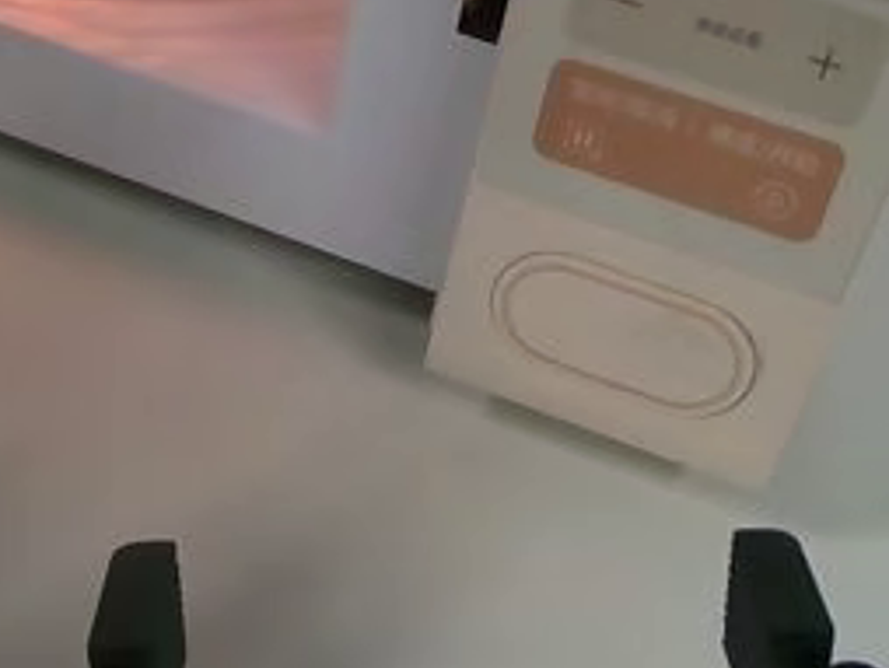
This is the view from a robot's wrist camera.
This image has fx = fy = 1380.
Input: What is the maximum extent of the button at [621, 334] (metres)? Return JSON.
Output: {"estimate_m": 0.058}
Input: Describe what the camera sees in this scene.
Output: The lower front corner of a pale appliance that looks like a microwave sits on a light surface, seen at a tilt. Its control panel has markings and raised or outlined shapes, and a pinkish glow shows to the left. Two dark gripper fingers reach in from the bottom edge of the view.
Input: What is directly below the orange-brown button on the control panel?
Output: A pale panel with an oval outline
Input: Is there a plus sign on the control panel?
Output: Yes, there is a plus sign near the top right of the panel.
